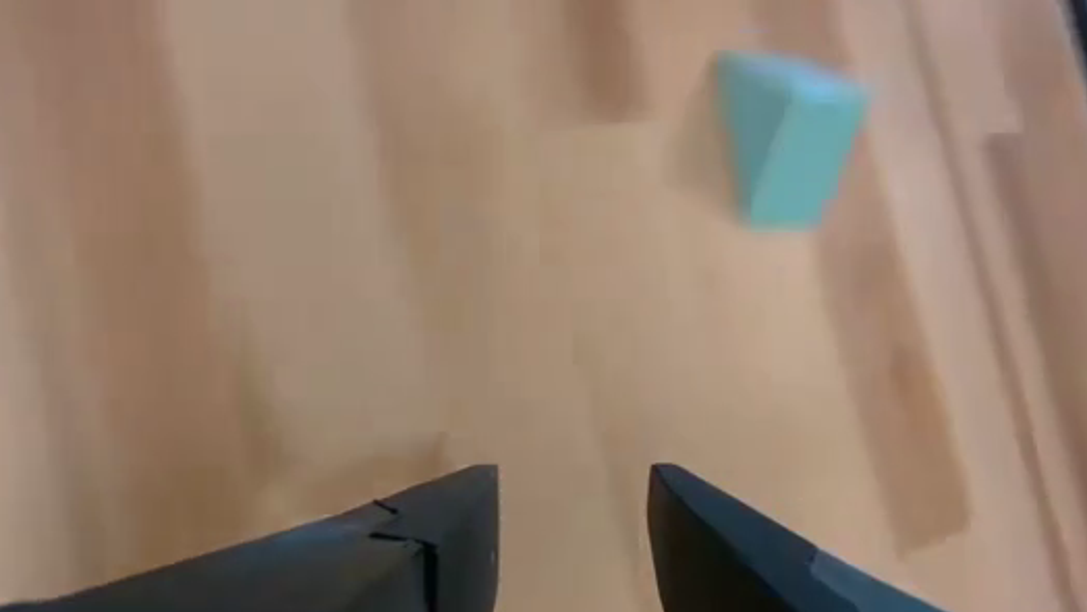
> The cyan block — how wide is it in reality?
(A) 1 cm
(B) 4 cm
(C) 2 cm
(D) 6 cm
(B)
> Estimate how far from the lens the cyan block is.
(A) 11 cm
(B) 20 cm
(B)
